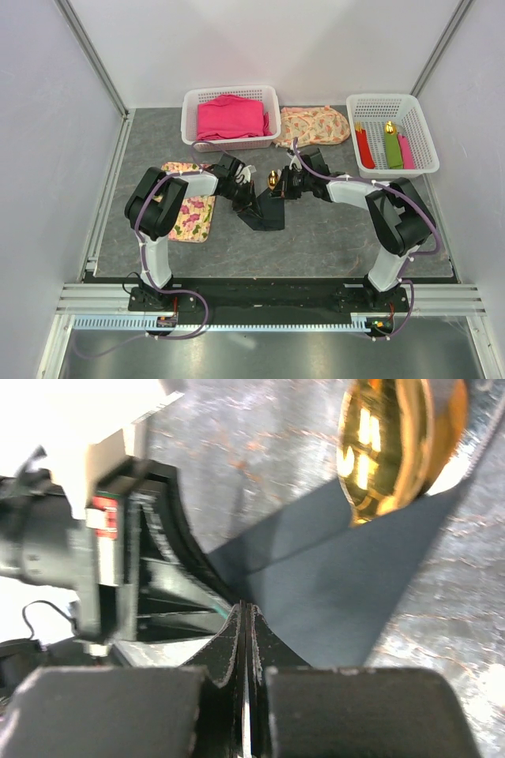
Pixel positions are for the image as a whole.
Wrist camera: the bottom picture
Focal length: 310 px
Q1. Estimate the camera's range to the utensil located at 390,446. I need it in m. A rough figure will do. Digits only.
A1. 0.13

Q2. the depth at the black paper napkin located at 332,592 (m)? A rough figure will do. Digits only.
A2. 0.17

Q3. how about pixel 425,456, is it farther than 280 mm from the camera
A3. no

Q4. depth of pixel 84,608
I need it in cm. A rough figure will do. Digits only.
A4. 16

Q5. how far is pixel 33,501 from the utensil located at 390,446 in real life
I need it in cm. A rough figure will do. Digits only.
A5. 17

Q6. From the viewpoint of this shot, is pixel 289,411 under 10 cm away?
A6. no

